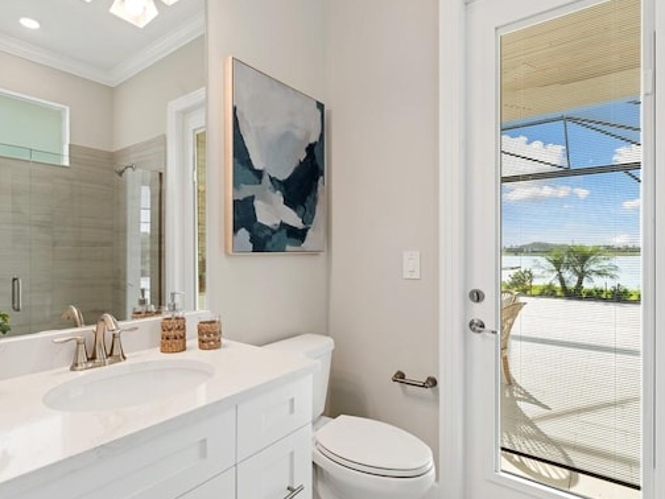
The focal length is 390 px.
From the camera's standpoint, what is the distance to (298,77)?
1836mm

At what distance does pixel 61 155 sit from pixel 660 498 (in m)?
2.07

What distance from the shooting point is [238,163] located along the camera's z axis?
1.47 meters

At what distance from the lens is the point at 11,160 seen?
2.92ft

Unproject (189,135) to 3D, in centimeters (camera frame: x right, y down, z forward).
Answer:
(-51, -40, 134)

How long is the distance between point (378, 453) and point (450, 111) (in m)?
1.31

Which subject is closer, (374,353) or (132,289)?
(132,289)

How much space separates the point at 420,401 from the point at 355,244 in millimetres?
764

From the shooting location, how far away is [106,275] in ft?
3.54

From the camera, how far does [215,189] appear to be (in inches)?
56.5

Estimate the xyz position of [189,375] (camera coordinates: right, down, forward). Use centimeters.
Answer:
(-40, 35, 107)

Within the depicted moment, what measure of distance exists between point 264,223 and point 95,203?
0.67 meters

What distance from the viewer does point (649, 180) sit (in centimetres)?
135

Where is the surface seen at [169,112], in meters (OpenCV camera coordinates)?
(-0.55, -0.46, 1.28)

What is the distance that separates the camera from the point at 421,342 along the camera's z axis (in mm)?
1731

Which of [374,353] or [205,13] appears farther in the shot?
[374,353]

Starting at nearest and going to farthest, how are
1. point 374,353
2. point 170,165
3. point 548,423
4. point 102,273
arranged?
1. point 102,273
2. point 170,165
3. point 548,423
4. point 374,353

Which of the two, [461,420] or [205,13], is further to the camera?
[461,420]

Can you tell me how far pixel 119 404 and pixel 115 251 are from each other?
16.8 inches

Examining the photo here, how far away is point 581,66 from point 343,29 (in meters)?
1.06

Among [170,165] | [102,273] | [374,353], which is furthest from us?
[374,353]

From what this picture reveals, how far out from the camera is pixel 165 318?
1165mm

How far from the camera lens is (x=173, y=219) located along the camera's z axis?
129 centimetres
